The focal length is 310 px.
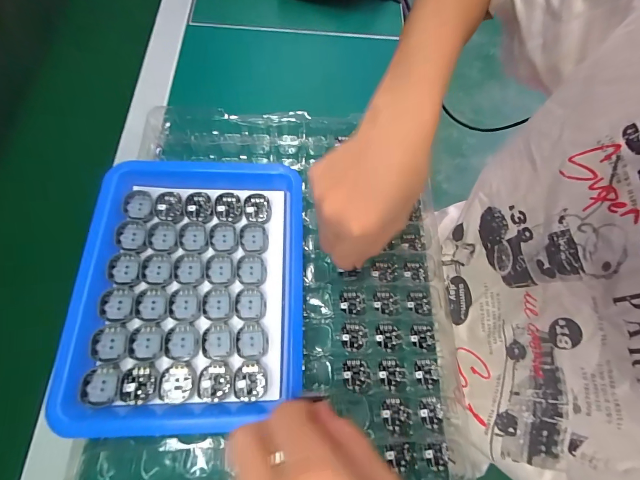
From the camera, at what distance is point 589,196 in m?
0.242

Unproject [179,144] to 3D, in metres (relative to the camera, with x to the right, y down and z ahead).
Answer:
(-0.154, -0.105, 0.343)

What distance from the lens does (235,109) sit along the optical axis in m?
0.468

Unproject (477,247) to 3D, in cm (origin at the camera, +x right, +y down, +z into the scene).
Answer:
(17.4, 0.8, 34.6)

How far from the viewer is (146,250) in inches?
10.58

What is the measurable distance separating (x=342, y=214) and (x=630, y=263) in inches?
7.63

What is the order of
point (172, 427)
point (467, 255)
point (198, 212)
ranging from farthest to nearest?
point (467, 255), point (198, 212), point (172, 427)

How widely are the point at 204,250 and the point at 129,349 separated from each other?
0.307 ft

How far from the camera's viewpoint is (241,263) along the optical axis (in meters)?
0.272

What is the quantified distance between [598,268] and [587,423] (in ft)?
0.367

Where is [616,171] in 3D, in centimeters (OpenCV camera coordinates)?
(21.2, -4.9, 22.4)

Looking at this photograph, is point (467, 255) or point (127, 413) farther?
point (467, 255)

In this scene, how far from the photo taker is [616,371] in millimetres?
218

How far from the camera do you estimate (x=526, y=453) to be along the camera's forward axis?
24.1 centimetres

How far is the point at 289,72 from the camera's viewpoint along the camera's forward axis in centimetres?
44.6

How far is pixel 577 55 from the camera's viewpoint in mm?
242

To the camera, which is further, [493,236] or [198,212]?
[493,236]

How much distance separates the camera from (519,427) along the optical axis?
10.08 inches

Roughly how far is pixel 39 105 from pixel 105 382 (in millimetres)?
932

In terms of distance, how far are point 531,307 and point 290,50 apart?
1.385ft

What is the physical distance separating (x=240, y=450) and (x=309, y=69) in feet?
1.486

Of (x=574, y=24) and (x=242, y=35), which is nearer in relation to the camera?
(x=574, y=24)

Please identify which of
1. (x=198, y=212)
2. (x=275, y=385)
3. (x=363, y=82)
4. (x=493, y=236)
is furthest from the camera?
(x=363, y=82)
